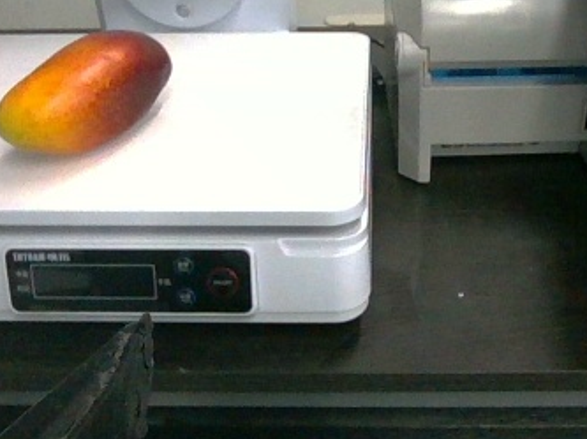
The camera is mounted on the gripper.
In this image, how far are the gripper's fingertips from the smooth oval dark red mango? In cm, please. Just the number.
35.0

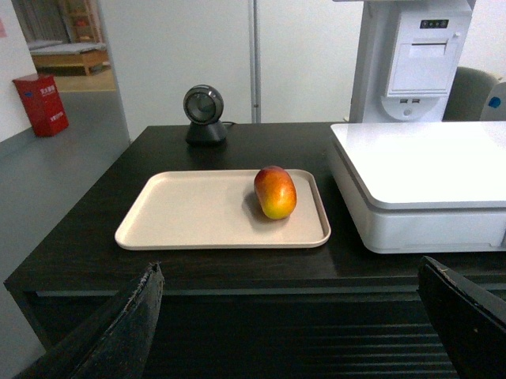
In this image, how far are the gripper's fingertips from the beige tray? In cm, please. Just the number.
43.3

